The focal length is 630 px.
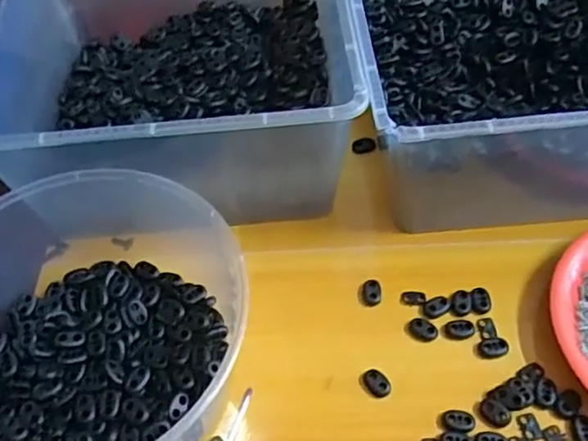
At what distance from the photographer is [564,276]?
18.54 inches

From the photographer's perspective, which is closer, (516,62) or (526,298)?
(526,298)

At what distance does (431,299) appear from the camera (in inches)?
19.16

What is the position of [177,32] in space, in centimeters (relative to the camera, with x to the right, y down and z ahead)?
(-12.3, -19.8, 65.8)

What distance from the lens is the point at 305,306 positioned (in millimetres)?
497

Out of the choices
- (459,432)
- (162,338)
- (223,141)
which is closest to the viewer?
(459,432)

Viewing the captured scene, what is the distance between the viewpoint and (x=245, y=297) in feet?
1.29

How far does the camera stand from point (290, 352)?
18.66 inches

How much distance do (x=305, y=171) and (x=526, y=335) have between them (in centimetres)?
21.7

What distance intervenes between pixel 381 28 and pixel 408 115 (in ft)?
0.35

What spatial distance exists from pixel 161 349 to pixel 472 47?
391 millimetres

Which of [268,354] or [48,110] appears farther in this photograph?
[48,110]

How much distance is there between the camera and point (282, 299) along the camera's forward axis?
0.50 meters

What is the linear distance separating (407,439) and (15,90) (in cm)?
42.4

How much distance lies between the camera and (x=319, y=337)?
18.93 inches

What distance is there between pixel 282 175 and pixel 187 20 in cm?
23.9

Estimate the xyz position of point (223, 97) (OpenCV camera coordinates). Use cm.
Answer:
(-6.5, -11.3, 57.5)

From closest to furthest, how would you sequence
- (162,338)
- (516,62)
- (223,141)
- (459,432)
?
(459,432)
(162,338)
(223,141)
(516,62)

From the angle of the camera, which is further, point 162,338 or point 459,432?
point 162,338

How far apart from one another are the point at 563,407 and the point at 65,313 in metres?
0.37

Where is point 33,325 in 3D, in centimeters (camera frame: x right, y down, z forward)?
(-19.5, 7.9, 46.8)

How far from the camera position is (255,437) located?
439 mm

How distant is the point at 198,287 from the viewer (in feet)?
1.65
